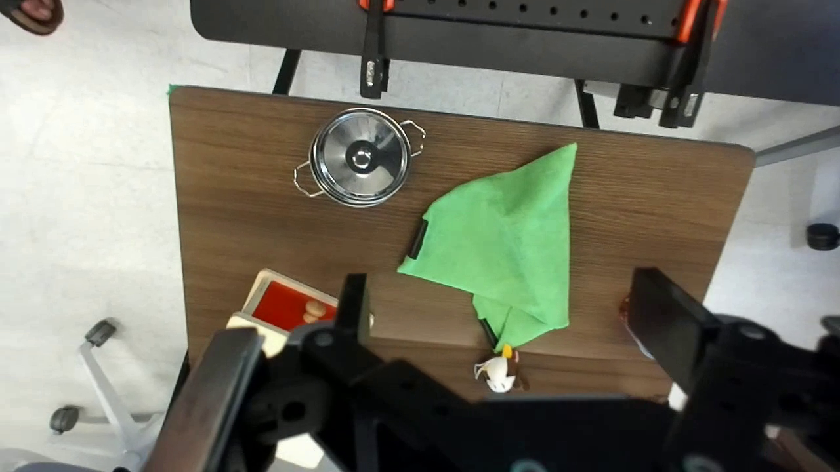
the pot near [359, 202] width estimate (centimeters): 9.4
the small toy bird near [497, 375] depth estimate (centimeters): 57.8
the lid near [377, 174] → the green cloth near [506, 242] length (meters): 0.153
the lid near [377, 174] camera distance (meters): 0.475
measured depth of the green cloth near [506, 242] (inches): 20.1
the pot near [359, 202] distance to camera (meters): 0.498
